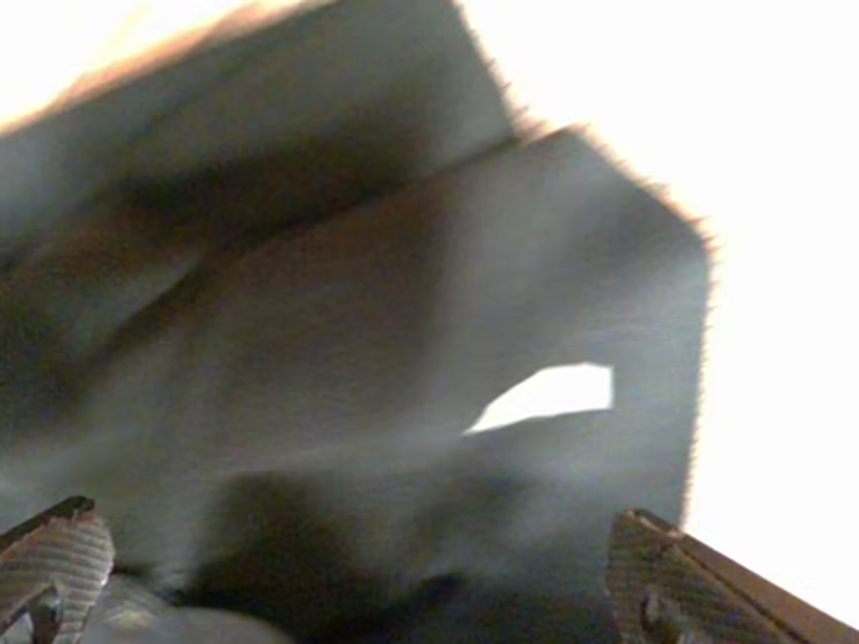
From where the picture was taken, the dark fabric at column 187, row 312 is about 0.16 meters away.
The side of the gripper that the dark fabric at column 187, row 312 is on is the left.
